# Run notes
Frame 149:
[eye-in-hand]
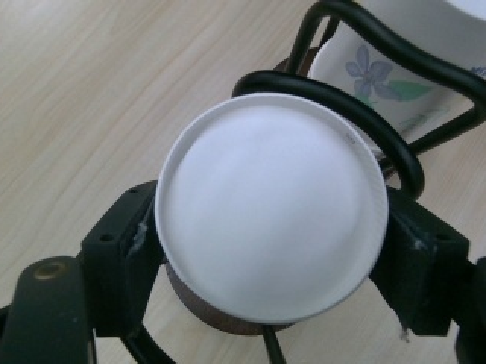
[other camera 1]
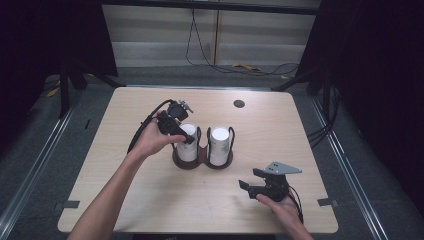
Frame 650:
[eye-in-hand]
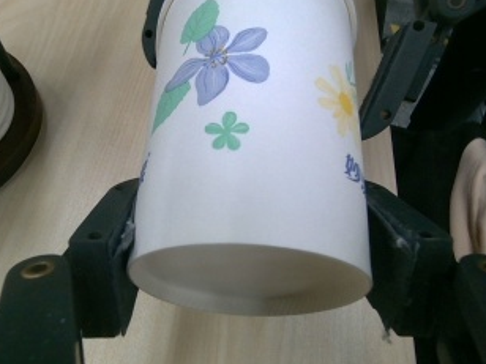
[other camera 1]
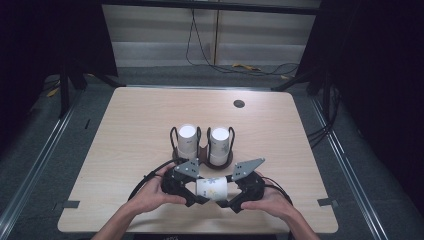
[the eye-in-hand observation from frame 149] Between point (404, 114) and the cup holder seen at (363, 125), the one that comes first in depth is the cup holder seen at (363, 125).
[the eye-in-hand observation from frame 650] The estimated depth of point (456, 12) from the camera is 11 cm.
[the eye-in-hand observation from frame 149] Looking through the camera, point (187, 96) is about 23 cm away.
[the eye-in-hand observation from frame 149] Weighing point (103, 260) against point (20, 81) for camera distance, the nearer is point (103, 260).
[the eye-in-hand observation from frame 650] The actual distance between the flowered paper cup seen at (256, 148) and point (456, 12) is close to 9 cm.
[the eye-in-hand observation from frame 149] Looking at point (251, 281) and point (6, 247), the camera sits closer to point (251, 281).
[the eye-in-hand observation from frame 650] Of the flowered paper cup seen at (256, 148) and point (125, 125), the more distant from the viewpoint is point (125, 125).
